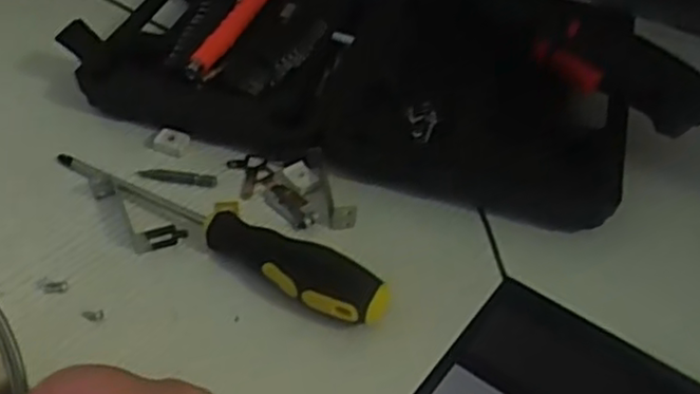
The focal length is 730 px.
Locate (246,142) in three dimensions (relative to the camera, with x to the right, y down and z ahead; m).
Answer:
(-0.065, -0.035, 0.460)

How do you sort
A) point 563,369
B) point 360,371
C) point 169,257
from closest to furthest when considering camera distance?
point 360,371, point 169,257, point 563,369

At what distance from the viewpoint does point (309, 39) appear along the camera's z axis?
52.0 cm

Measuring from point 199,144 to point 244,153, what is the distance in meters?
0.03

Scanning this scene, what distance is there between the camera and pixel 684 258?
2.099 ft

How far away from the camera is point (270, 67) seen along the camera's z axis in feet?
1.62

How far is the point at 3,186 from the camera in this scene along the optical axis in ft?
1.39

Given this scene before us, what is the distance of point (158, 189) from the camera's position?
431 millimetres

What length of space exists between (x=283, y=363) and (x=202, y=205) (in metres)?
0.12

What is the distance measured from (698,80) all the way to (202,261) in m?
0.29

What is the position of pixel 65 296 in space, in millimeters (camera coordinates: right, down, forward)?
(-148, 52, 374)

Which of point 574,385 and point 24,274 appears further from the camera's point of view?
point 574,385

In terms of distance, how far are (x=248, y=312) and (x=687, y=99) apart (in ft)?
0.88

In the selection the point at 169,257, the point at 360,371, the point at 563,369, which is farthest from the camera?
the point at 563,369

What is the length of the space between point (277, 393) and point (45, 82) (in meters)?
0.29

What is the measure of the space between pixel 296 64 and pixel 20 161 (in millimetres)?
192

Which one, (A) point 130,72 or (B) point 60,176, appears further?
(A) point 130,72

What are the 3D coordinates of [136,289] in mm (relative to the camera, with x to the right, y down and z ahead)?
(-113, 49, 382)

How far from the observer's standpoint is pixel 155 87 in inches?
18.69

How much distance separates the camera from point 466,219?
435 millimetres

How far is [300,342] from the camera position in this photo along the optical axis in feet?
1.20

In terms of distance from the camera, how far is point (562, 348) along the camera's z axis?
0.43 metres
